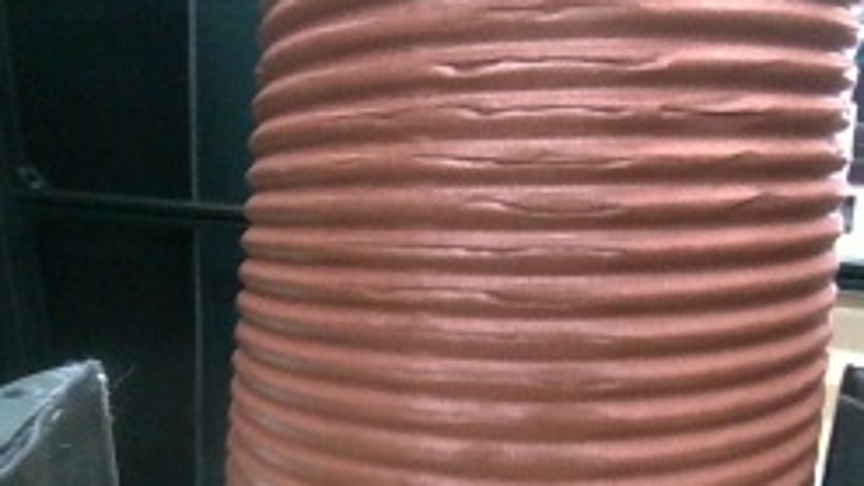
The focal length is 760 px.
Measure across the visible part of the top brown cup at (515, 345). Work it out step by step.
Actual size ≈ 6.3 cm
Edge pixels: (239, 322), (825, 372)
Size in pixels = √((825 - 239)² + (372 - 322)²) = 588 px
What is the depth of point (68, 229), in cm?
129.7
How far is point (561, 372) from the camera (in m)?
0.072
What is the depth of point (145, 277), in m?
1.305
